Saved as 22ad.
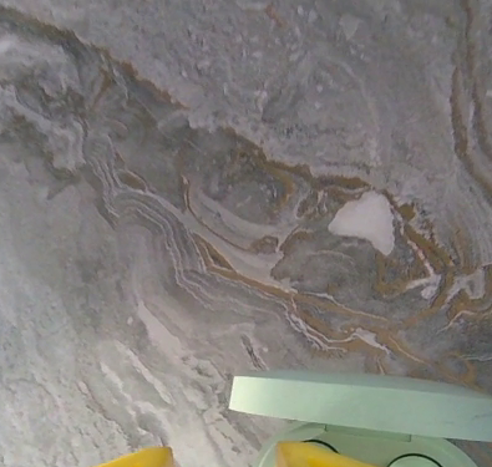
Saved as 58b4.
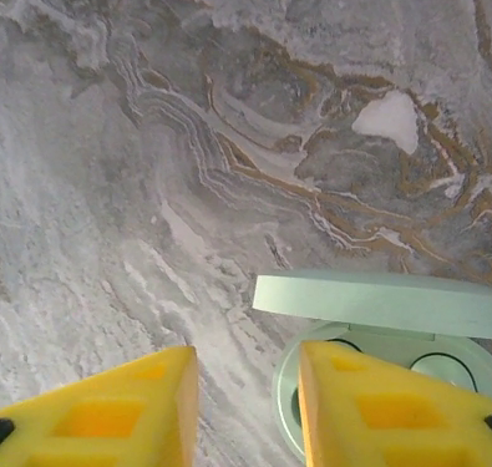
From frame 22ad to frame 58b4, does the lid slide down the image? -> no
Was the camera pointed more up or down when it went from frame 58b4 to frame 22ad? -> up
